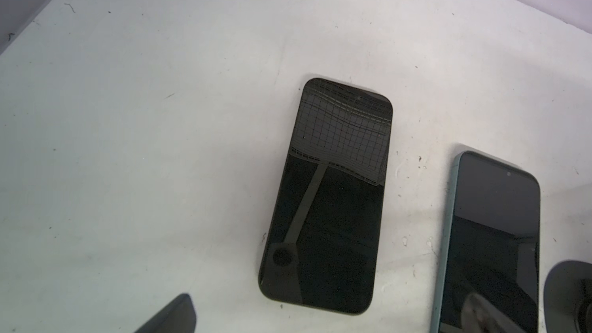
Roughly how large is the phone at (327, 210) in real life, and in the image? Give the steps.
Physical span ≈ 14.9 cm
Edges: (311, 306), (350, 86)
Span in the image = sqrt((350 - 311)^2 + (306 - 86)^2) = 223 px
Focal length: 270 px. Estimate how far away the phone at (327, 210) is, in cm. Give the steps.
Depth = focal length * physical span / span in the image = 270 * 14.9 / 223 = 18.0 cm
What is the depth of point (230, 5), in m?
0.225
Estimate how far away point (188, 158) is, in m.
0.180
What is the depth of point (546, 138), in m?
0.245
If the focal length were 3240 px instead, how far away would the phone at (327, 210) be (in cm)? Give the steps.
Depth = focal length * physical span / span in the image = 3240 * 14.9 / 223 = 216.5 cm
